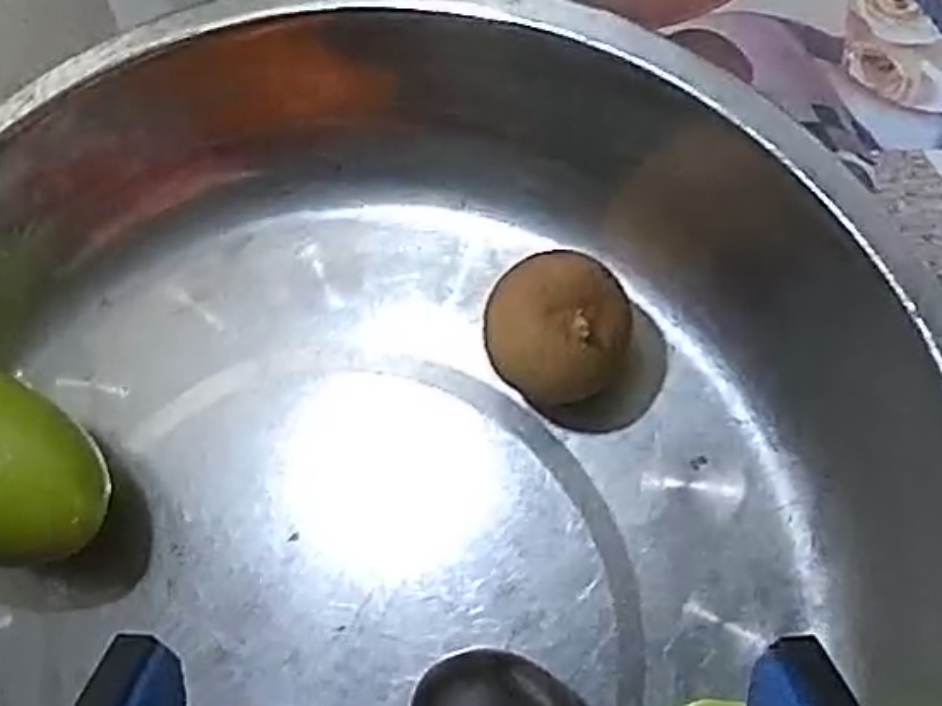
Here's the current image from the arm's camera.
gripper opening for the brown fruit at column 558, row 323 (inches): 1.0
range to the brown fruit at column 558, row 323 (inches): 6.6
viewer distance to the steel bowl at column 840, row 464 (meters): 0.165
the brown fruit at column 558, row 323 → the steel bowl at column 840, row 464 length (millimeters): 52
